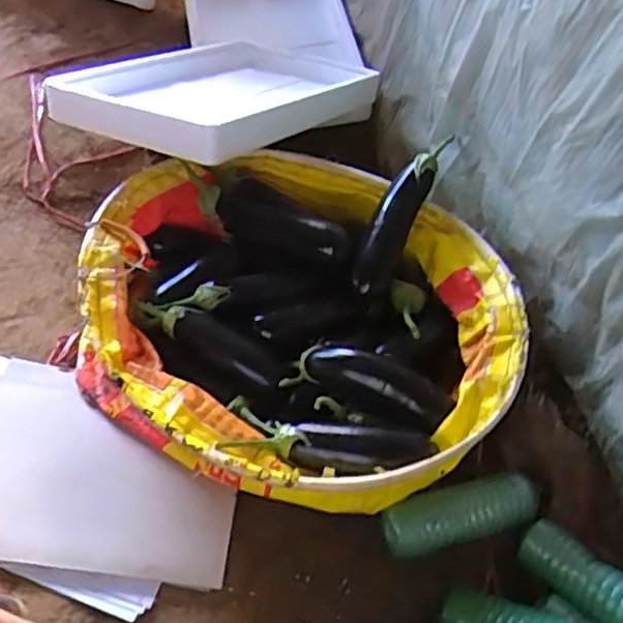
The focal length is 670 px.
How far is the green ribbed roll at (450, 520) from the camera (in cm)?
93.2
